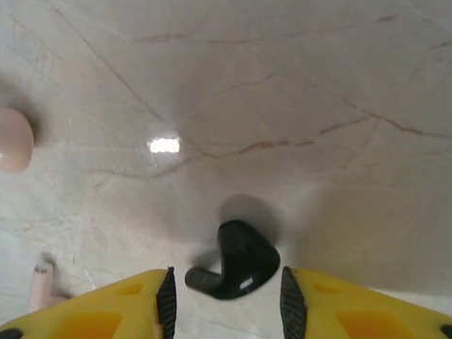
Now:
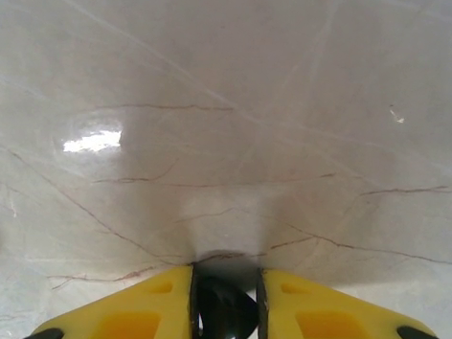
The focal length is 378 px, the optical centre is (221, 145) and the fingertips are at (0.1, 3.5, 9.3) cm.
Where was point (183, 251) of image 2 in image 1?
[222, 137]
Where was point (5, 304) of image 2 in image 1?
[54, 204]
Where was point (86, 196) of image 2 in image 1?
[123, 62]
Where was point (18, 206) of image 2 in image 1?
[62, 77]
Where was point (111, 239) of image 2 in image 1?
[148, 121]
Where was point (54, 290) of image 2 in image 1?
[96, 188]
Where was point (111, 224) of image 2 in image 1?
[148, 99]
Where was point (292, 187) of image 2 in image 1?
[343, 38]
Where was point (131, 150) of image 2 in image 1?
out of view
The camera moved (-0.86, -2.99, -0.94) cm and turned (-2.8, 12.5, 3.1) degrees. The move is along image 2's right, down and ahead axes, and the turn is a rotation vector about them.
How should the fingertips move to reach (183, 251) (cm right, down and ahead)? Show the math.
Match in image 1: (222, 137)
Lens distortion: small
With the camera's turn undone = (222, 137) rotated by (2.8, -12.5, -3.1) degrees = (137, 120)
Shift in y = 120 - 251 = -131 px
Pixels from centre = 120 - 145 = -25 px
Depth = (focal length * move down - pixels from centre * move ahead) / shift = (378 * (-2.99) - (-25) * (-0.94)) / (-131) = (-1130.22 - 23.5) / (-131) = -1153.72 / (-131) = 8.8 cm
Right of the camera = (x - centre x) * depth / focal length = (183 - 221) * 8.8 / 378 = -0.9 cm
Down from the camera = (y - centre y) * depth / focal length = (251 - 145) * 8.8 / 378 = 2.5 cm
From the fingertips = (right, down, depth) - fingertips = (-0.9, 2.5, 8.8) - (0.1, 3.5, 9.3) = (-1.0, -1.0, -0.5) cm
Between the fingers? maybe
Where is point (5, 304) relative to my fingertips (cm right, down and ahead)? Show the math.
Match in image 1: (54, 204)
Lens distortion: small
With the camera's turn undone = (54, 204) rotated by (2.8, -12.5, -3.1) degrees = (-52, 204)
Shift in y = 204 - 304 = -100 px
Pixels from centre = 204 - 145 = 59 px
Depth = (focal length * move down - pixels from centre * move ahead) / shift = (378 * (-2.99) - 59 * (-0.94)) / (-100) = (-1130.22 - (-55.46)) / (-100) = -1074.76 / (-100) = 10.7 cm
Right of the camera = (x - centre x) * depth / focal length = (5 - 221) * 10.7 / 378 = -6.1 cm
Down from the camera = (y - centre y) * depth / focal length = (304 - 145) * 10.7 / 378 = 4.5 cm
From the fingertips = (right, down, depth) - fingertips = (-6.1, 4.5, 10.7) - (0.1, 3.5, 9.3) = (-6.2, 1.0, 1.4) cm
Between the fingers? no
